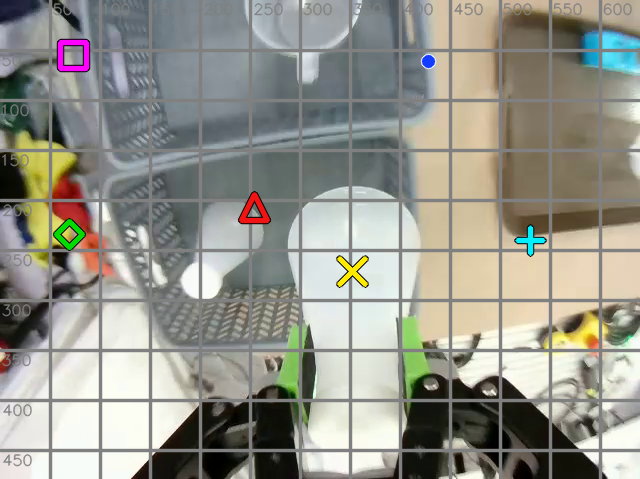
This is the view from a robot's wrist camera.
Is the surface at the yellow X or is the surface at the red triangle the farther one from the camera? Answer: the surface at the red triangle
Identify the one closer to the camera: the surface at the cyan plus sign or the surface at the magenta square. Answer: the surface at the cyan plus sign
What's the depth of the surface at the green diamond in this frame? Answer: 123.1 cm
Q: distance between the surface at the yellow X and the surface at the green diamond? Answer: 148.4 cm
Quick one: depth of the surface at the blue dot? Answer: 26.0 cm
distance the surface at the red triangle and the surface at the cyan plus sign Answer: 38.9 cm
